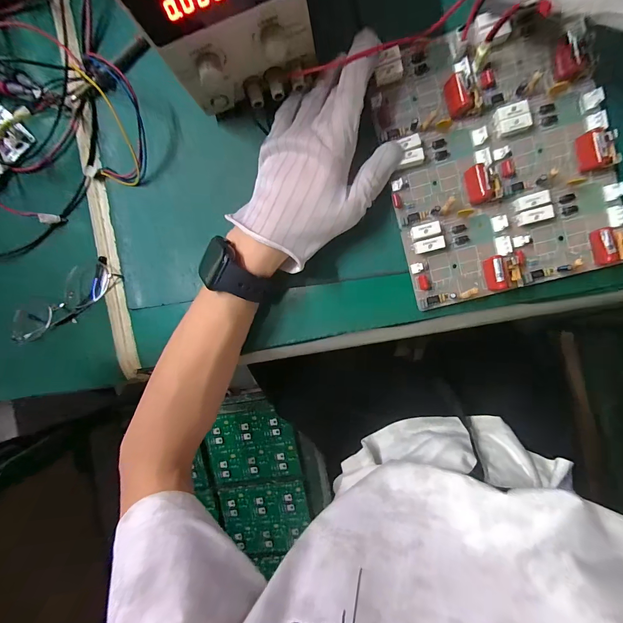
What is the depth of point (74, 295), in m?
0.326
